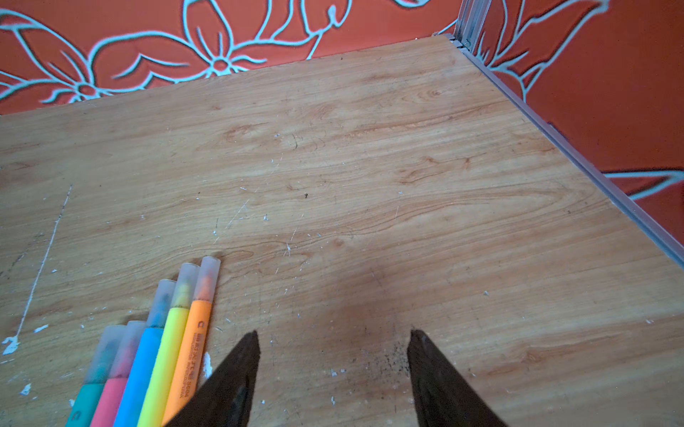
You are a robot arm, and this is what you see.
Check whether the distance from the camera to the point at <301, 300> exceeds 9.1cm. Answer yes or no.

Yes.

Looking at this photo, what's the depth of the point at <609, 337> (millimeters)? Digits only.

169

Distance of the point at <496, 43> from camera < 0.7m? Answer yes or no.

Yes.

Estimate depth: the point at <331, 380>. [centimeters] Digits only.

16.7

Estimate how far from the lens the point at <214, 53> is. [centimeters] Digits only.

41.5

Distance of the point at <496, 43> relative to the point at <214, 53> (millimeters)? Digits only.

492

